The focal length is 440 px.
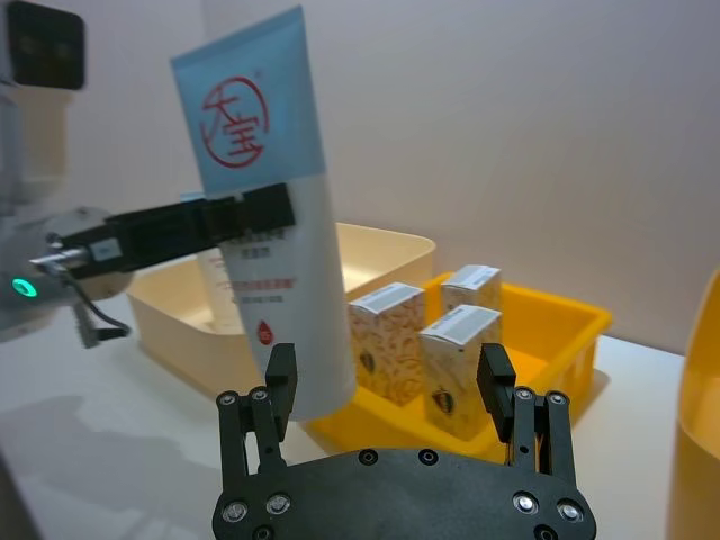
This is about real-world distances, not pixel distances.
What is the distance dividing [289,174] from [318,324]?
0.071 metres

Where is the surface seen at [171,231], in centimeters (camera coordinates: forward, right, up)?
(18.8, -8.1, 1.6)

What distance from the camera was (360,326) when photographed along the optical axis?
36.6 cm

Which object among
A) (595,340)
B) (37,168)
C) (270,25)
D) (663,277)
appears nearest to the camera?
(270,25)

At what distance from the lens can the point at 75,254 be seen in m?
0.220

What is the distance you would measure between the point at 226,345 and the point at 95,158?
0.552 metres

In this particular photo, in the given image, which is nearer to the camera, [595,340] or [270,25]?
[270,25]

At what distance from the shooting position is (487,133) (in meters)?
0.525

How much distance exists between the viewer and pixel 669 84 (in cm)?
39.7

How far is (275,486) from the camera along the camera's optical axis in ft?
0.377

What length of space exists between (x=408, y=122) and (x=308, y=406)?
0.469 metres

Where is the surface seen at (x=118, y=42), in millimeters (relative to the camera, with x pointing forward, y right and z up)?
(724, -402, 377)

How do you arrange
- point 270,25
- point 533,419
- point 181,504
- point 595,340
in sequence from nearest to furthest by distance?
point 533,419
point 270,25
point 181,504
point 595,340

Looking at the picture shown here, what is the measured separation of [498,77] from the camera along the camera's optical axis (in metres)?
0.496

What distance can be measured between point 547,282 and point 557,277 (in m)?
0.015

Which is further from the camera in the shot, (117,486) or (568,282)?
(568,282)

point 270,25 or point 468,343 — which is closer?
point 270,25

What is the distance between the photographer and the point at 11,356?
1.721 feet

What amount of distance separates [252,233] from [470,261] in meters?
0.446

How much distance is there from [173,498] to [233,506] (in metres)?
0.252

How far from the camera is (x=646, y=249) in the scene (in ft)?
1.476

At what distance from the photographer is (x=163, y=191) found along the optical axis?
842 millimetres

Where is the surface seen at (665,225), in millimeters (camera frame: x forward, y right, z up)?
(432, 299, 44)
